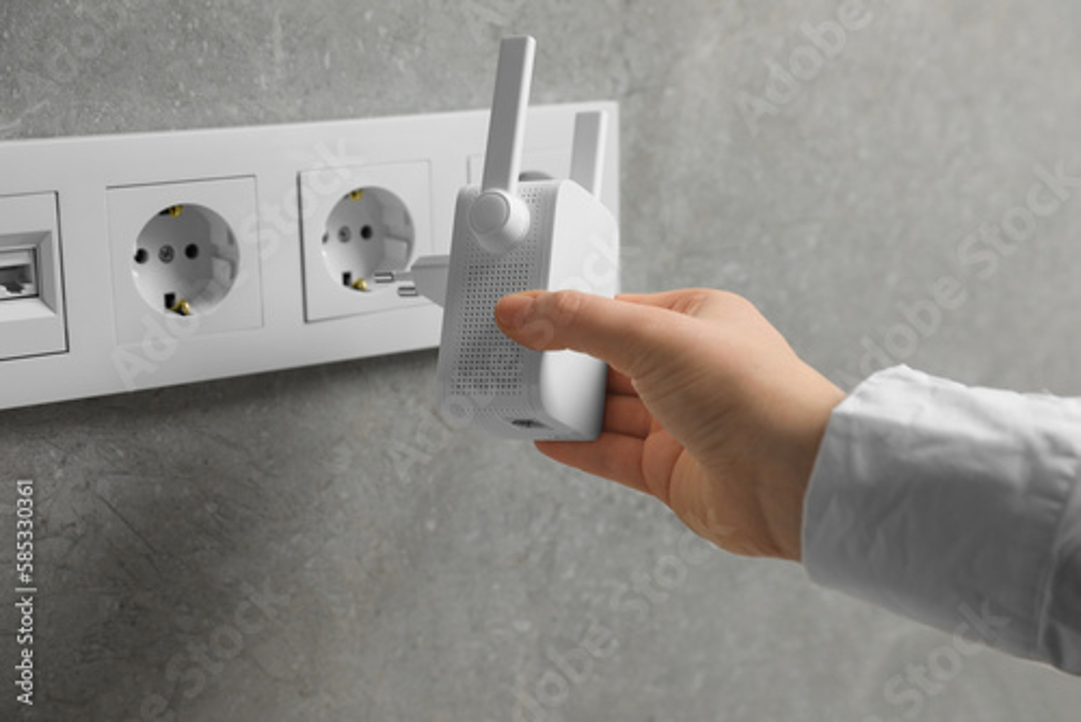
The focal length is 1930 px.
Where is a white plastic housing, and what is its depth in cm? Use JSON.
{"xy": [500, 362], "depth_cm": 73.6}
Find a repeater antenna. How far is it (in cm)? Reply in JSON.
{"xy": [504, 152], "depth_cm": 73.5}
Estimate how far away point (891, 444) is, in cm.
70.8
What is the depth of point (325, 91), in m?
0.80
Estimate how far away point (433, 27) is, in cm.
82.7
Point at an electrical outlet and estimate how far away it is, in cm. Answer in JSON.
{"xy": [184, 258], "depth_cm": 77.4}
